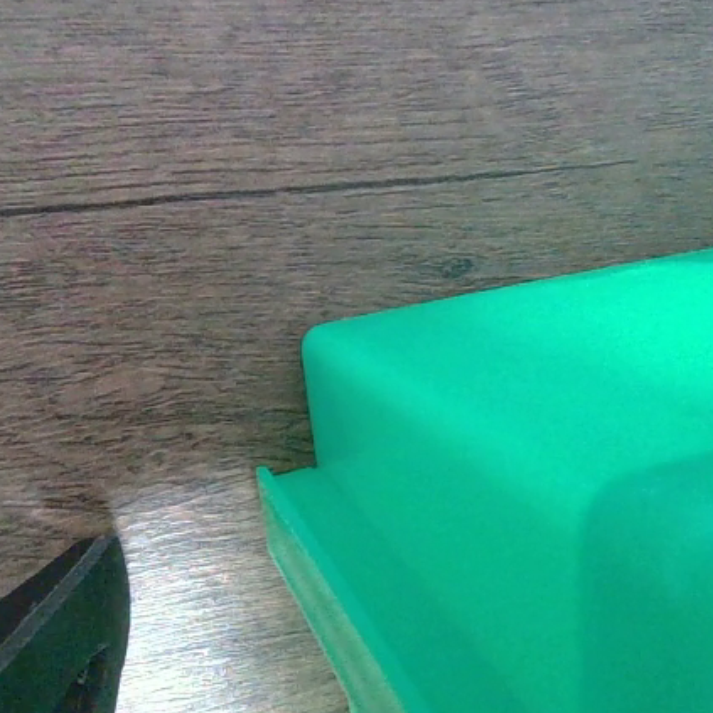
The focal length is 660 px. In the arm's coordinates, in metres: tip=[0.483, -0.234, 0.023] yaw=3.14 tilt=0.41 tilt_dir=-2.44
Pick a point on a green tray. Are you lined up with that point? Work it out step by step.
Green tray: pixel (572, 481)
Where the gripper would land: (311, 573)
Offset right in the image ≈ 0.007 m
Offset up in the image ≈ 0.030 m
Image right, in the arm's axes = (cos(yaw), sin(yaw)) = (cos(3.14), sin(3.14)) = (-1.000, 0.002)
Image up, in the arm's axes = (-sin(yaw), cos(yaw)) = (-0.002, -1.000)
Move = offset right × image right + offset up × image up = 0.007 × (-1.000, 0.002) + 0.030 × (-0.002, -1.000) = (-0.007, -0.030) m
New position = tip + move = (0.483, -0.234) + (-0.007, -0.030) = (0.476, -0.264) m
Distance to move = √((-0.007)² + (-0.030)²) = 0.031 m
Lined up (within 0.02 m)? 0.031 ≥ 0.02, so no
